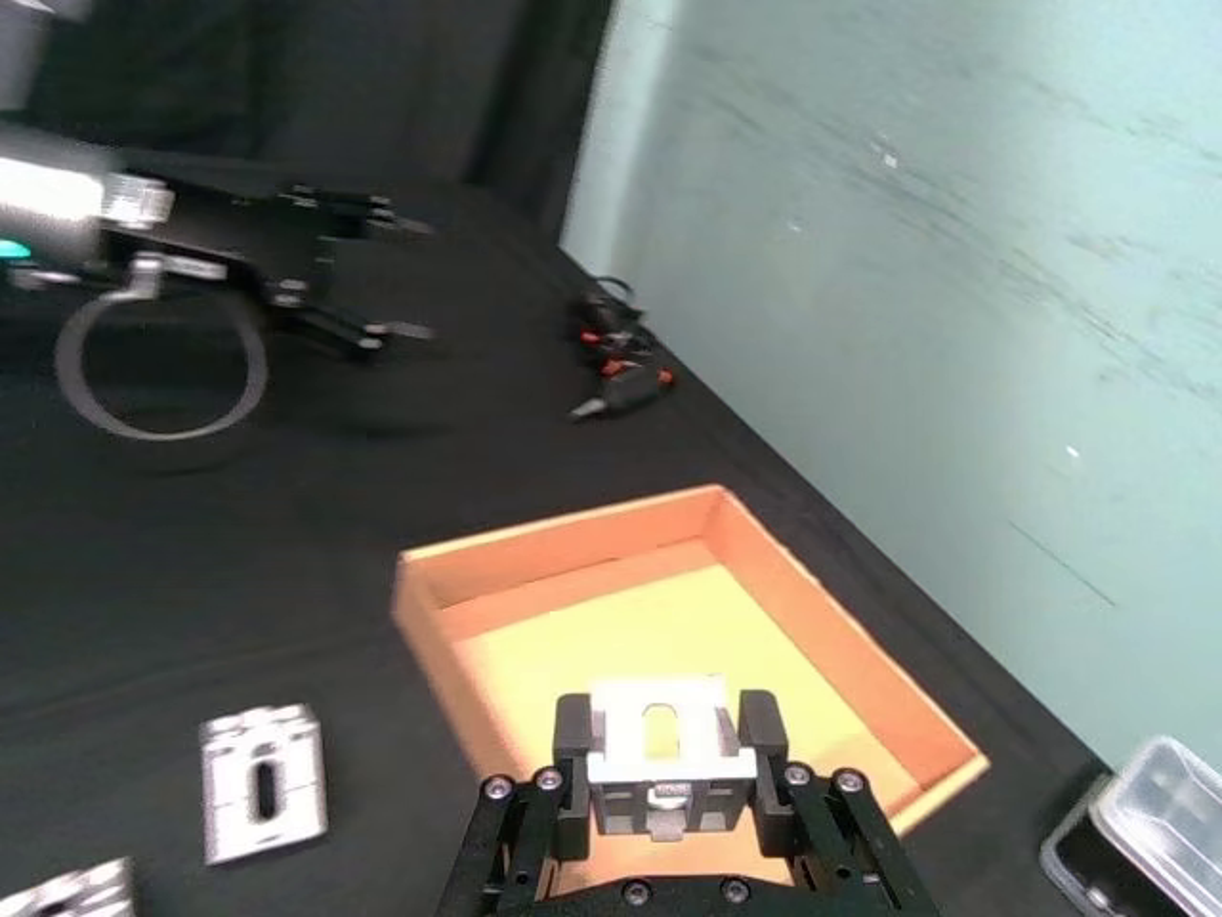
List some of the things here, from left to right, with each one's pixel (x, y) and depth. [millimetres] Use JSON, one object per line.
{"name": "orange open box", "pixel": [505, 623], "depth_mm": 371}
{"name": "clear plastic container", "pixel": [1163, 810], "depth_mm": 334}

